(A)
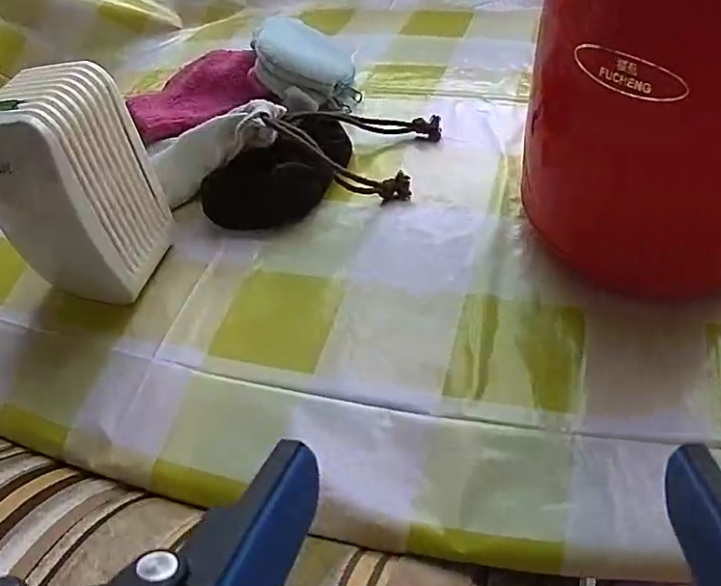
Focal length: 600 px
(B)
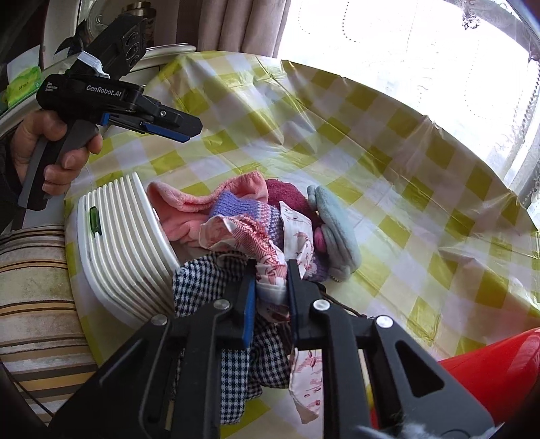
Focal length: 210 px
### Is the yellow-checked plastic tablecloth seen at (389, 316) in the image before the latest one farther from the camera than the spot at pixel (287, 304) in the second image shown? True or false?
True

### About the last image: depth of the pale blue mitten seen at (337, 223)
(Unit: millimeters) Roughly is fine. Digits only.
199

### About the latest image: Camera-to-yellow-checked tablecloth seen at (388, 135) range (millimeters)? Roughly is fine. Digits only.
369

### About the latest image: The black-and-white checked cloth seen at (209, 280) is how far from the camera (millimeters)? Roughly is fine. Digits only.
110

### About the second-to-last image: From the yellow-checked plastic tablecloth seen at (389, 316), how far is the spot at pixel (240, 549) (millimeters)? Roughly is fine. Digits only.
195

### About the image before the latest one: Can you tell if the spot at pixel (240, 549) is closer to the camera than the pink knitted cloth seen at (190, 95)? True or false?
True

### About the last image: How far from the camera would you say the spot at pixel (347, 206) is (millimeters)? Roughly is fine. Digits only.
319

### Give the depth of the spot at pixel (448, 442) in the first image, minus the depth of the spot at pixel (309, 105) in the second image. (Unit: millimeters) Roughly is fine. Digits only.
-217

